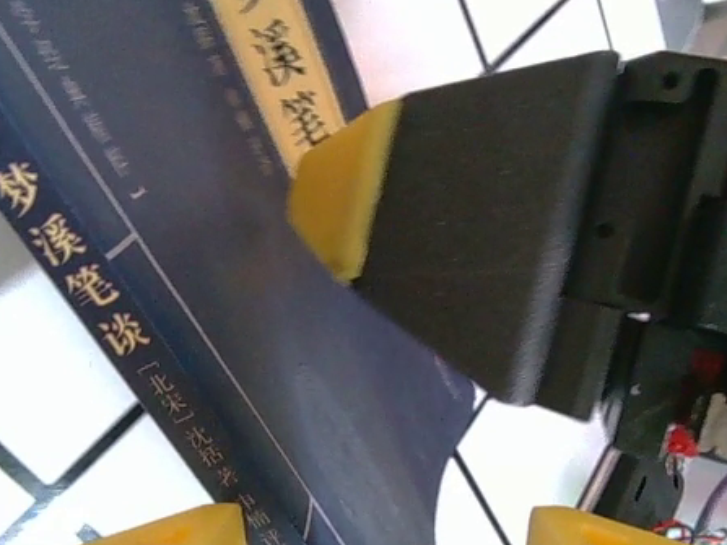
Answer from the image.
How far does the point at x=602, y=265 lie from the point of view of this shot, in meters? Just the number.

0.107

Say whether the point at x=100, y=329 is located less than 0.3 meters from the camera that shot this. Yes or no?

Yes.

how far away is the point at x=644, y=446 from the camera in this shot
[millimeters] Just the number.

109

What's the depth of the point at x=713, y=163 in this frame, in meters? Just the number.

0.100

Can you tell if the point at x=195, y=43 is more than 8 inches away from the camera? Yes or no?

No.

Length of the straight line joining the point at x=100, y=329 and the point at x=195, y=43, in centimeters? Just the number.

7.2

